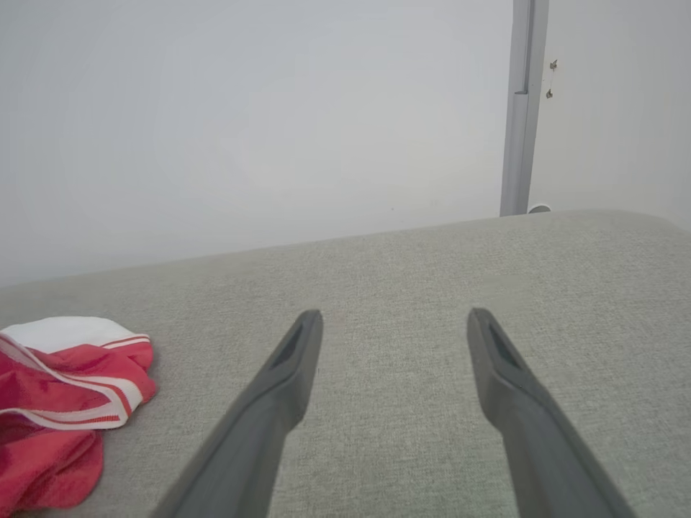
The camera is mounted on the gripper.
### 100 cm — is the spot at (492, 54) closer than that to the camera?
yes

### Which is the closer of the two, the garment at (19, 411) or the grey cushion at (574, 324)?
the garment

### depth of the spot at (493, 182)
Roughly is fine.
54 cm

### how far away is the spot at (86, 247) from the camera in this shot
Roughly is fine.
60 cm

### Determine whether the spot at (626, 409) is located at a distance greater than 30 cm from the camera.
no

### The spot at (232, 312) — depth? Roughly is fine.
31 cm

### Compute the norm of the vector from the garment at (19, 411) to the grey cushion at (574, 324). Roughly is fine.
34 cm

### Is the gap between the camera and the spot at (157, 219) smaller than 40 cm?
no

